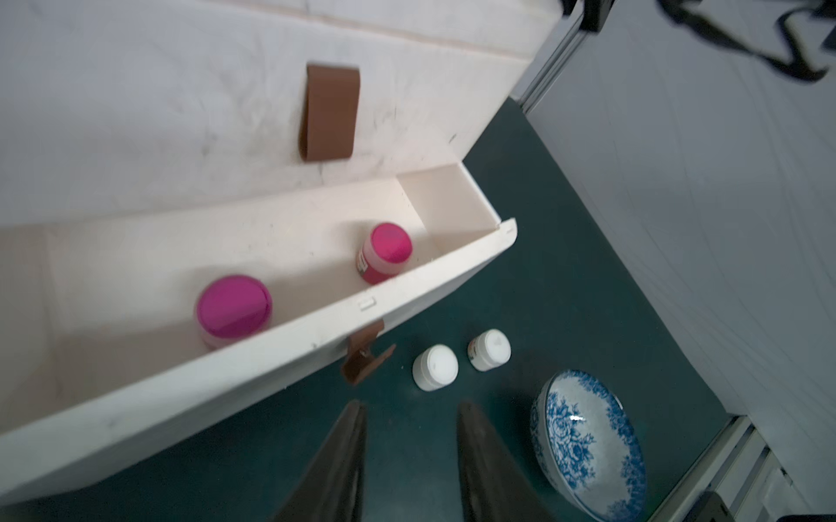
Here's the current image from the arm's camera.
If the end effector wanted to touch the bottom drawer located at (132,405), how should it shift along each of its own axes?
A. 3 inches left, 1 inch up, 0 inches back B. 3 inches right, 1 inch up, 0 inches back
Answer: A.
